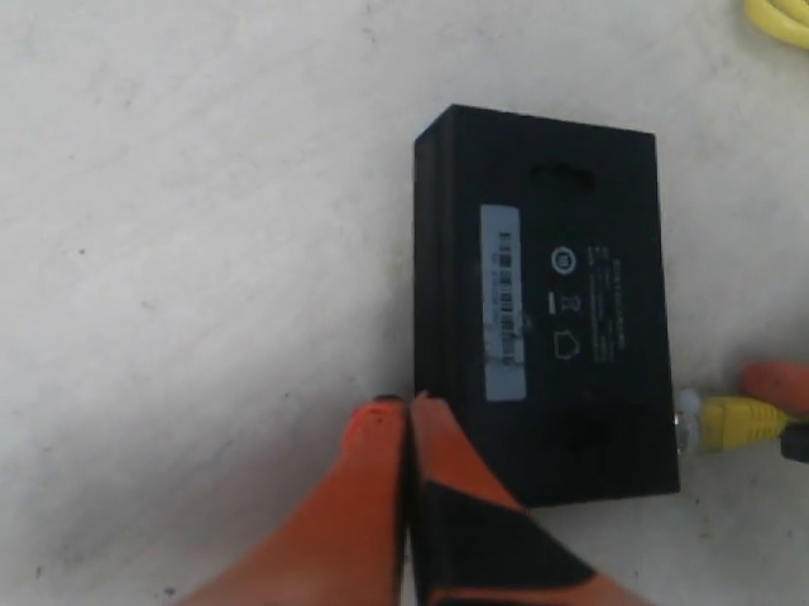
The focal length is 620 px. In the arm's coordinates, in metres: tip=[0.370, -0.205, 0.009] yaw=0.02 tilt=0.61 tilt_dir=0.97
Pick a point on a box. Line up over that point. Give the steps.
Box: at (545, 296)
Spot straight below the gripper: (376, 428)
Gap right in the picture ≈ 0.028 m
Gap up in the picture ≈ 0.028 m
Picture right, in the arm's axes = (cos(yaw), sin(yaw)) = (cos(0.02), sin(0.02)) = (1.000, 0.020)
Picture up, in the arm's axes = (-sin(yaw), cos(yaw)) = (-0.020, 1.000)
Move = gap right × picture right + gap up × picture up = 0.028 × (1.000, 0.020) + 0.028 × (-0.020, 1.000) = (0.027, 0.029) m
New position = tip + move = (0.370, -0.205) + (0.027, 0.029) = (0.397, -0.176) m
Length of the move = √(0.027² + 0.029²) = 0.040 m
Lined up before the move (within 0.02 m)? 0.040 ≥ 0.02, so no
